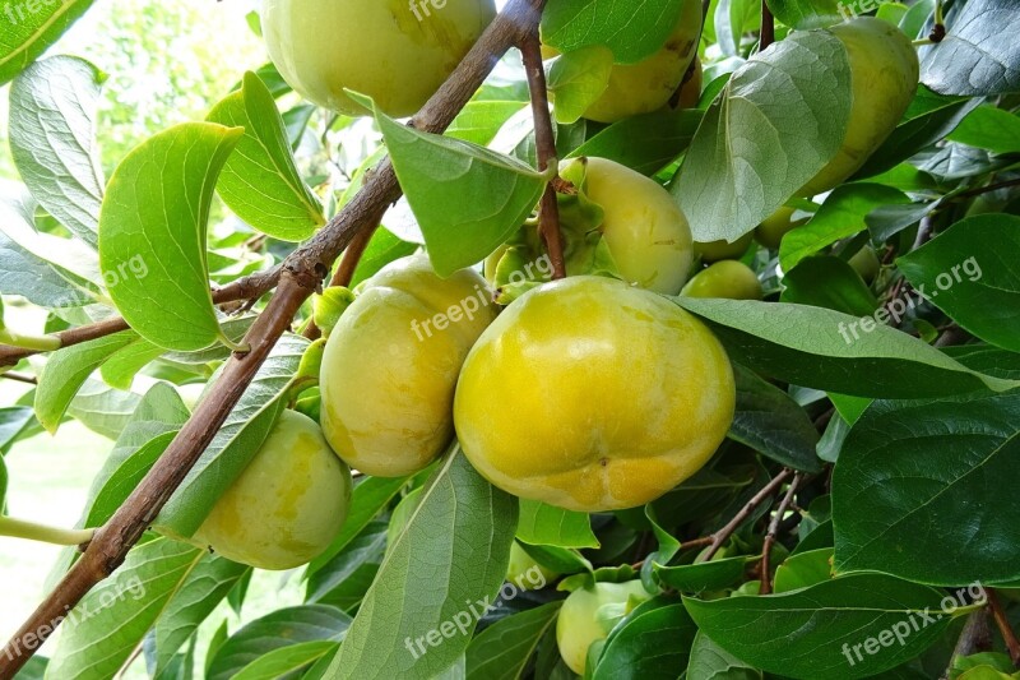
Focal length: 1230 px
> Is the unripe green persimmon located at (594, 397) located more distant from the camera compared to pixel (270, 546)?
no
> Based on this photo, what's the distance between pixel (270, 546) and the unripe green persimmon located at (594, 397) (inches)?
5.1 inches
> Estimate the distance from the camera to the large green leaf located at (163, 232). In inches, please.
13.7 inches
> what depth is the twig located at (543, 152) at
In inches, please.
14.3 inches
